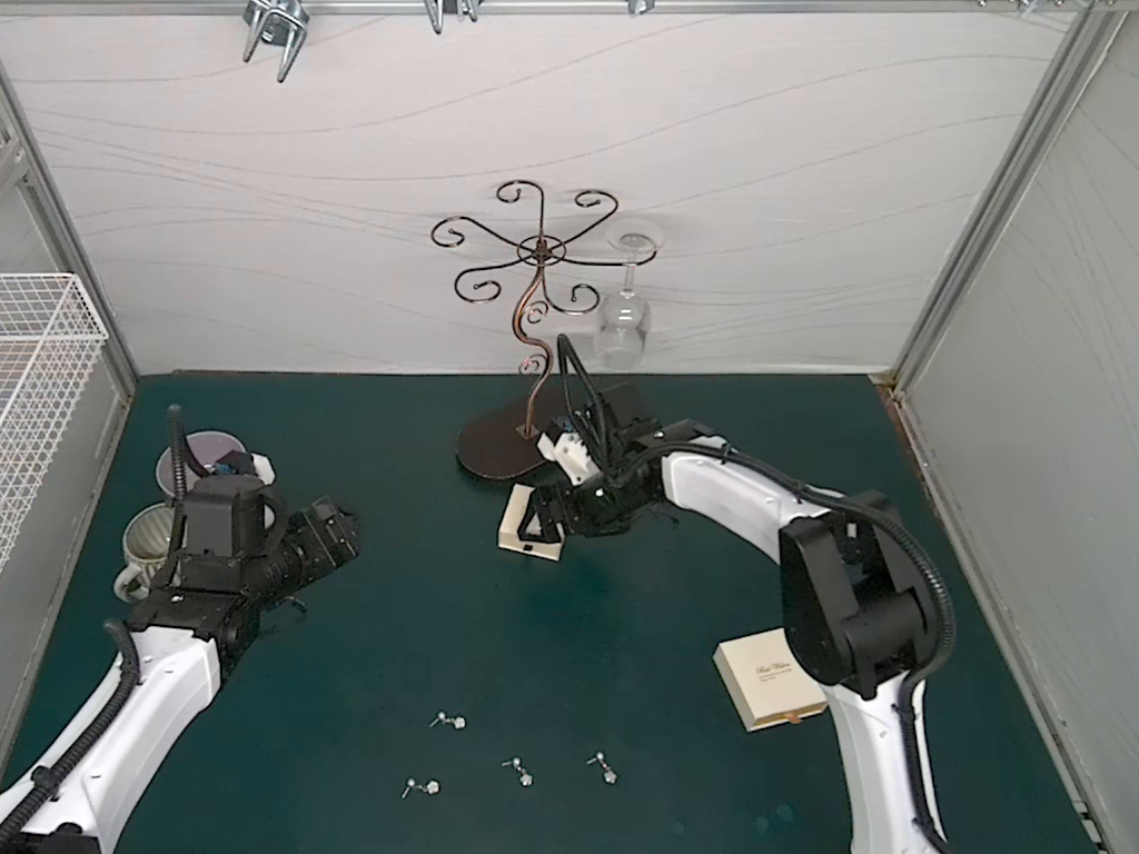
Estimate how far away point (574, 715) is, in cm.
90.4
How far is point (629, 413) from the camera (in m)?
0.865
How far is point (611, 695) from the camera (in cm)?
91.9
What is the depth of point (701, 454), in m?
0.741
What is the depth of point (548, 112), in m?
0.948
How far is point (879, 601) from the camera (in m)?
0.608
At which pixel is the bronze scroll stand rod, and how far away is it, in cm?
(545, 374), 108.4 cm
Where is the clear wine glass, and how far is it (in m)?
(624, 319), 0.983 m
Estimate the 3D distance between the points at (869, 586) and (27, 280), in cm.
79.2
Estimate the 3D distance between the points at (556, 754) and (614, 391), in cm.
39.4
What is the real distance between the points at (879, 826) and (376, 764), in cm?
48.1
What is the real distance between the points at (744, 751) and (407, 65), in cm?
85.0
